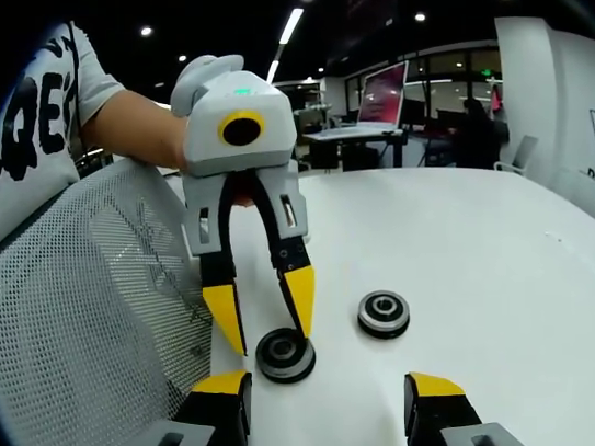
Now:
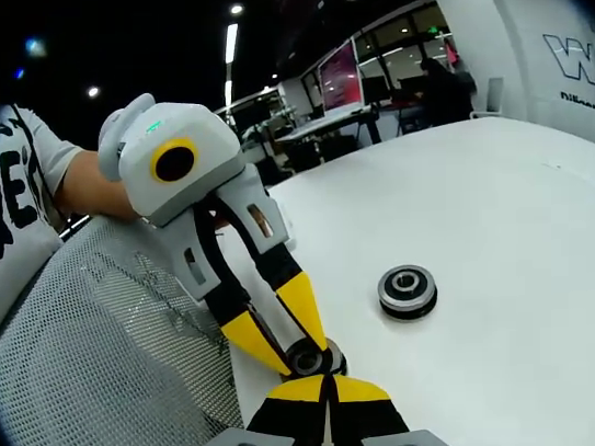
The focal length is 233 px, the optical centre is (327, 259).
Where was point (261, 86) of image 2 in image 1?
[305, 75]
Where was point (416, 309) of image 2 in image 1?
[387, 331]
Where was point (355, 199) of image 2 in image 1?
[362, 216]
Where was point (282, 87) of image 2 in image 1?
[324, 82]
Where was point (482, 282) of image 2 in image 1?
[452, 324]
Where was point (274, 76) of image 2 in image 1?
[320, 69]
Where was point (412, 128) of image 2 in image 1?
[435, 161]
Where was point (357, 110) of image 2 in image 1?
[389, 131]
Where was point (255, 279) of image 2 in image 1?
[251, 263]
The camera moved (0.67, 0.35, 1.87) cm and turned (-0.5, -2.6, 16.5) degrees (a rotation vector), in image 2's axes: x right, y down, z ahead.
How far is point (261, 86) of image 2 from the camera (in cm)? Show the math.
Match in image 1: (305, 75)
Lens distortion: too large to triangulate
Estimated depth ≈ 352.2 cm
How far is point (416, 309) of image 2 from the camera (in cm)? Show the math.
Match in image 1: (387, 331)
Lens distortion: too large to triangulate
Estimated depth ≈ 14.3 cm
